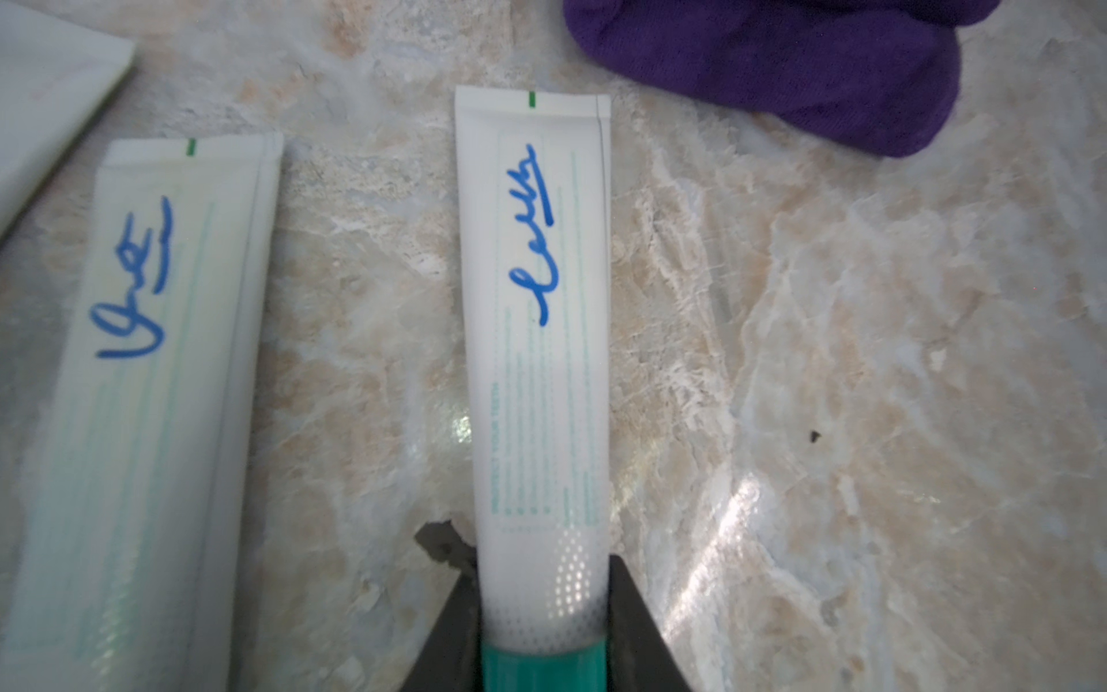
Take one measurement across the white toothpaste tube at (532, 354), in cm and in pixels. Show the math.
Actual size: about 14.2 cm
Edges: (532, 92), (534, 653)
Apparent size = sqrt((534 - 532)^2 + (653 - 92)^2) = 561 px
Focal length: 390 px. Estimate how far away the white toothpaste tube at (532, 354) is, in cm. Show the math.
Distance = focal length * actual size / apparent size = 390 * 14.2 / 561 = 9.9 cm
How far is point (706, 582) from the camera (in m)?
0.105
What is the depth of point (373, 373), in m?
0.107
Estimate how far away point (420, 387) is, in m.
0.107
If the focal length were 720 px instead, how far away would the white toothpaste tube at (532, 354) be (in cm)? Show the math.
Distance = focal length * actual size / apparent size = 720 * 14.2 / 561 = 18.2 cm
